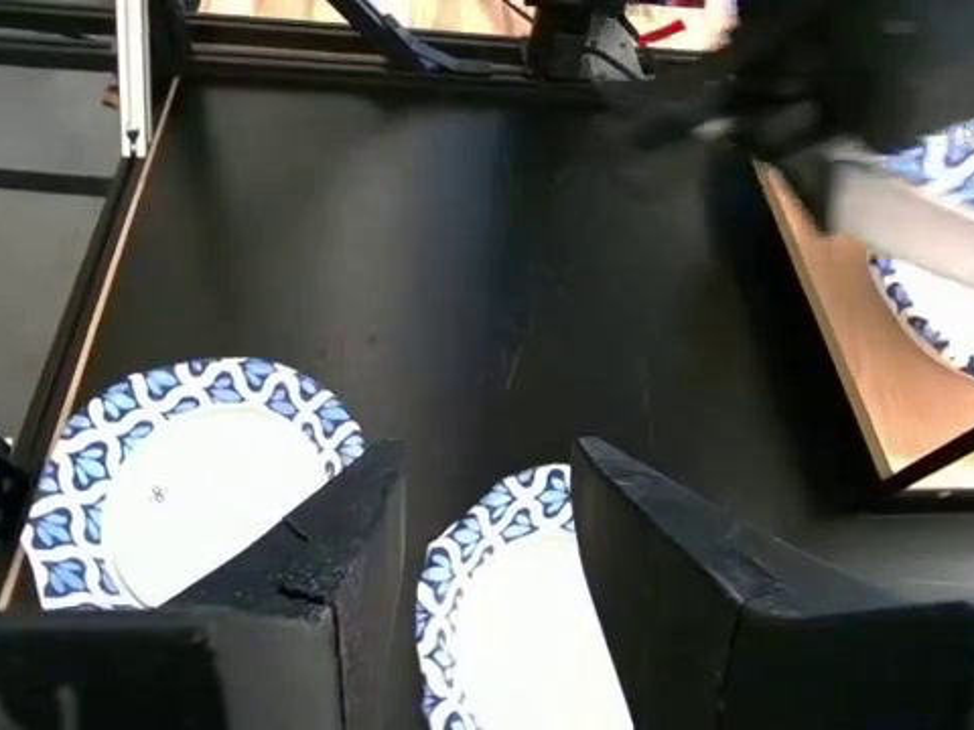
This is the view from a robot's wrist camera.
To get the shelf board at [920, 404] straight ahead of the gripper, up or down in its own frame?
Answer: down
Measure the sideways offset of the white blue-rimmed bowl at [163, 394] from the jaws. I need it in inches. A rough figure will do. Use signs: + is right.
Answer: -7
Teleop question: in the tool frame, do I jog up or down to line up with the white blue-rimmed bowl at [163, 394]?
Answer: down
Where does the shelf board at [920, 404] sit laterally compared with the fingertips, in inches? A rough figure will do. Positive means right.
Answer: 12
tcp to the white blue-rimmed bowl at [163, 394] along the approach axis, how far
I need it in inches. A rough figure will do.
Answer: 11
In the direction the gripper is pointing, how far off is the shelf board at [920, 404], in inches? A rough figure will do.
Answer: 12
